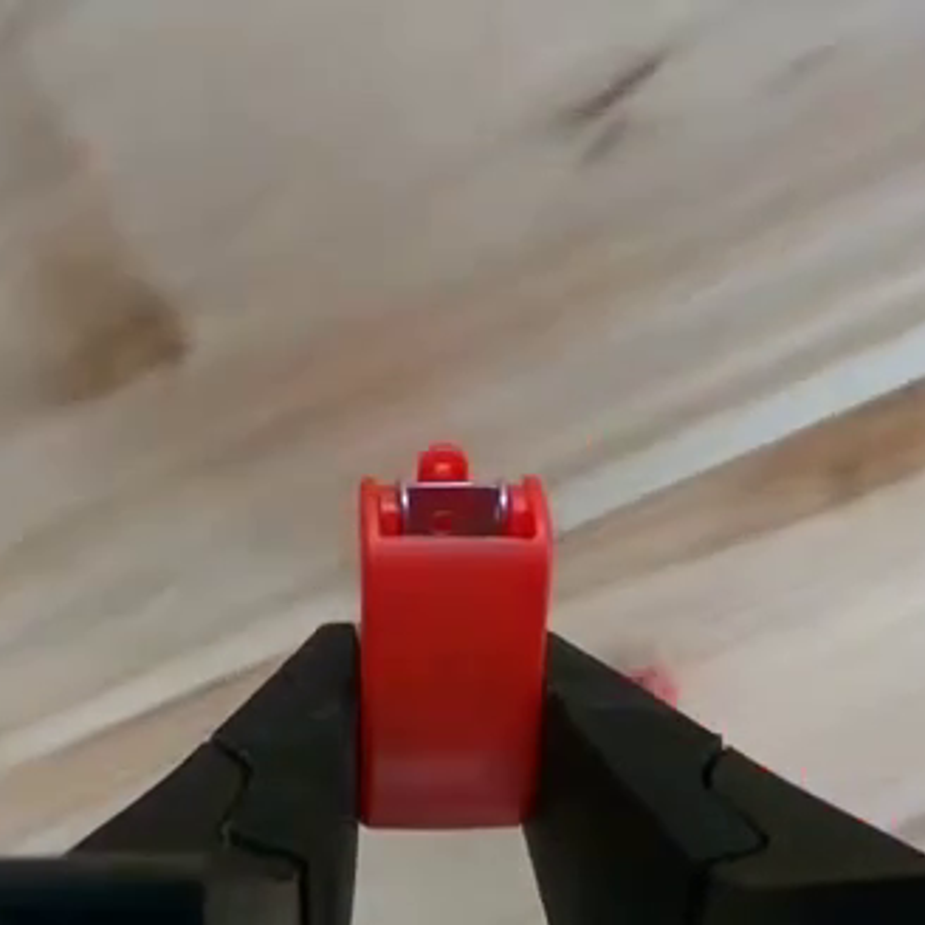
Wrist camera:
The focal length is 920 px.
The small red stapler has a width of 17 mm.
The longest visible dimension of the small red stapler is 37 mm.
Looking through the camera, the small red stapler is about 81 mm away.
